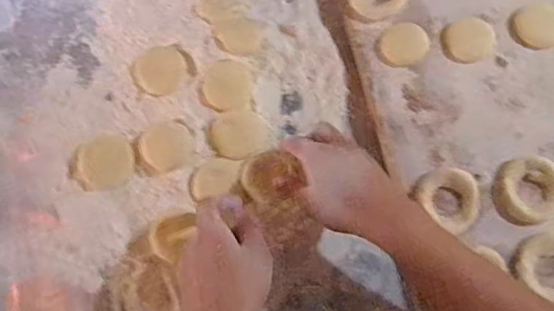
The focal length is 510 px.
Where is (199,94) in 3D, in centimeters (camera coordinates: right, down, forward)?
(-8.3, -6.8, 56.8)

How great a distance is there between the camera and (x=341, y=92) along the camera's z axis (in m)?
0.57

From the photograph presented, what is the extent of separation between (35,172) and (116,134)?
0.09 m

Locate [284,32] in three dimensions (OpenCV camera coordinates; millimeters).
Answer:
(9, -145, 597)

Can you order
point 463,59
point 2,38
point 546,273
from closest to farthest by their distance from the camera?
1. point 546,273
2. point 463,59
3. point 2,38

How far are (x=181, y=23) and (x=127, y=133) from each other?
141 mm

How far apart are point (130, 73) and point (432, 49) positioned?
340 mm

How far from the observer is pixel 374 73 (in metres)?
0.56

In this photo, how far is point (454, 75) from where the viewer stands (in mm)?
547

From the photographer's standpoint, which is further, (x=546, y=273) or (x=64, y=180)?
(x=64, y=180)

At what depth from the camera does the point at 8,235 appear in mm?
557

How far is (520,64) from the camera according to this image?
0.55 meters

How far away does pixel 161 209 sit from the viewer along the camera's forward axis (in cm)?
54.6

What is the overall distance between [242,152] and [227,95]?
2.58 inches

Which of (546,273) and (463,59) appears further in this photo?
(463,59)

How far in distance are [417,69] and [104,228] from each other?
37.3cm

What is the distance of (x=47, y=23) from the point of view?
62.2 cm

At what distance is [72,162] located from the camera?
0.57 metres

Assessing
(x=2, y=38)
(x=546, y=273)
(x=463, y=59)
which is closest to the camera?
(x=546, y=273)

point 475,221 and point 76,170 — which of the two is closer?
point 475,221

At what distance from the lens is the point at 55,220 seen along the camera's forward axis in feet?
1.83

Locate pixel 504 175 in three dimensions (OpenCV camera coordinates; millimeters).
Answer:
(232, 21, 512)

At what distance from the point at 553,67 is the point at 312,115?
270 mm
